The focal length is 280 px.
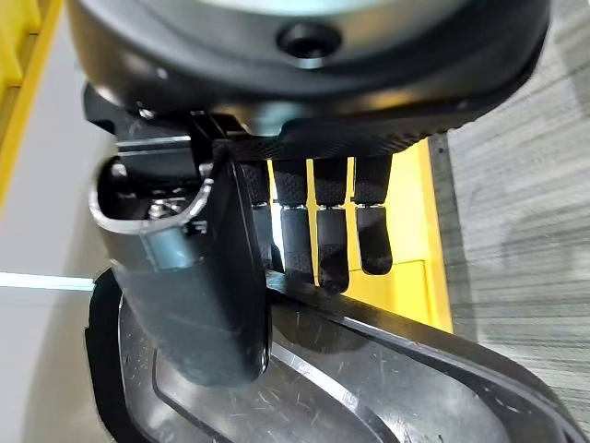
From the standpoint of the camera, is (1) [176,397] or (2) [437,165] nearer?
(1) [176,397]

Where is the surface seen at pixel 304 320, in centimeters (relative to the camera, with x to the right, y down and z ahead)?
(0.4, 3.2, 9.8)

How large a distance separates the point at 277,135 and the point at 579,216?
702mm

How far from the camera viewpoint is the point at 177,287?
62 millimetres

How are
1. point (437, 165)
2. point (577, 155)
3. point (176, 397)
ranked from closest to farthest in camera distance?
point (176, 397), point (577, 155), point (437, 165)

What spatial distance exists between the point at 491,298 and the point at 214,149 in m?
0.738

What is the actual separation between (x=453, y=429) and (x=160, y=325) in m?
0.106

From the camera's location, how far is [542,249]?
21.83 inches

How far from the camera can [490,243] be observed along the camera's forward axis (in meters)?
0.630

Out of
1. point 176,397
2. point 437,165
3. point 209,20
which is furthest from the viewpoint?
point 437,165

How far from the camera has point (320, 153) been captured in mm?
84

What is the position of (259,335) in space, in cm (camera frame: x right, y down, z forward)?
(-1.1, 3.4, 9.0)

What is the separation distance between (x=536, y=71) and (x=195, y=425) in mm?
852

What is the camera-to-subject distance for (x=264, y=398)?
5.01 inches

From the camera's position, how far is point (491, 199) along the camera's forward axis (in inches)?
25.17

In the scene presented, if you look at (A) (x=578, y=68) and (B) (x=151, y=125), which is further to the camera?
(A) (x=578, y=68)

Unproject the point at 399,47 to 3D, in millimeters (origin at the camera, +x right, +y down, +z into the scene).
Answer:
(17, -28, 43)

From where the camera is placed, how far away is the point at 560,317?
1.711ft

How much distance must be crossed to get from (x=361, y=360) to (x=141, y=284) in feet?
0.256

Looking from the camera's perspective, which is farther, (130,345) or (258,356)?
(130,345)

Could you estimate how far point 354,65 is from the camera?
4.5cm

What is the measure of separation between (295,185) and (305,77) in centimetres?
9.4

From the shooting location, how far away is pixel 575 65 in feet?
1.762
